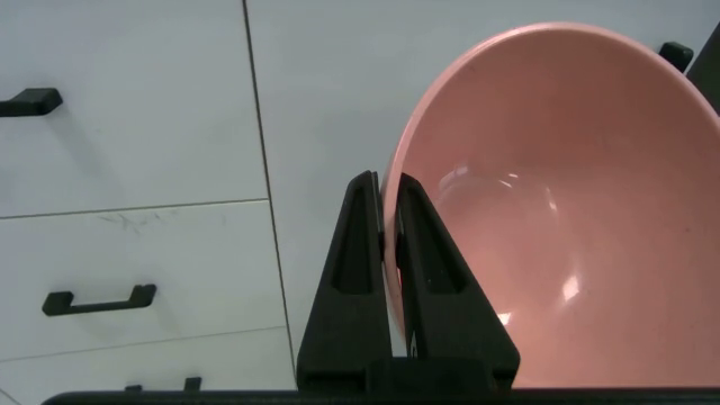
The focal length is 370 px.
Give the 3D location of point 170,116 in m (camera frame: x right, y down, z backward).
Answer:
(-0.144, -0.071, -0.279)

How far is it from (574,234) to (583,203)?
0.049 feet

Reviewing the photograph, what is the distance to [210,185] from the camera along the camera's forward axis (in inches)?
12.66

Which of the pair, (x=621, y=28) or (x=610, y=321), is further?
(x=621, y=28)

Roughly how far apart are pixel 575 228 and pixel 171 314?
41.9cm

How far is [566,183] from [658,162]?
0.111 ft

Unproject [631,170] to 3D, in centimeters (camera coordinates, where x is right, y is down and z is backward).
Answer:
(11.4, -1.6, -15.3)

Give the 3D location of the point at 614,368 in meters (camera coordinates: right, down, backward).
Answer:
(0.102, 0.063, -0.146)

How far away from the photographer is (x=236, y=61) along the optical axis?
0.260m

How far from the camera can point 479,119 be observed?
0.146 meters

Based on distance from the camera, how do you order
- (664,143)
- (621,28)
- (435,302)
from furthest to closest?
(621,28) → (664,143) → (435,302)

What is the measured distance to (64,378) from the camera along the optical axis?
46.9cm

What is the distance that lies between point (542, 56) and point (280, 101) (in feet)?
0.671

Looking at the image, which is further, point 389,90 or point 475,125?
point 389,90

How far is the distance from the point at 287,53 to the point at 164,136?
0.387 ft

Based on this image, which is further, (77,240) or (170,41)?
(77,240)

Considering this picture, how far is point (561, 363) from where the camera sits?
6.01 inches

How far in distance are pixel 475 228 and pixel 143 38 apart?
0.244m

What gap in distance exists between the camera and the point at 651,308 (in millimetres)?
150

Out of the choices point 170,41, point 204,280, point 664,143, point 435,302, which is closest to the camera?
point 435,302

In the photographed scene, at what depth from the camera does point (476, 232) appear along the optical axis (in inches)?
6.68

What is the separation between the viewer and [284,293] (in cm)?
43.0

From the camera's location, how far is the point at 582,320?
0.162 metres
